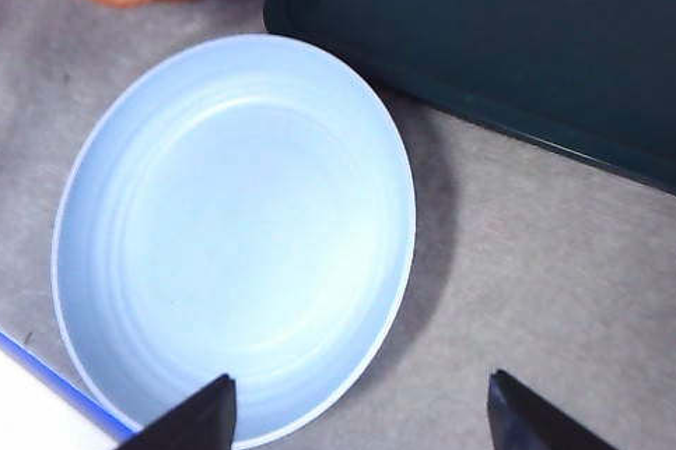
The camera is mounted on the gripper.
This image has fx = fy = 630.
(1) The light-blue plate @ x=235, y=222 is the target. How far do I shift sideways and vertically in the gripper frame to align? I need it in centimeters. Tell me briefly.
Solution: Go 6.5 cm left and 3.7 cm down.
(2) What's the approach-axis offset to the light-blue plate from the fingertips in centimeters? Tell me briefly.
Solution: 20.4 cm in the pointing direction.
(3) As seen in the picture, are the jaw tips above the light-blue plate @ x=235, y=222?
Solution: No.
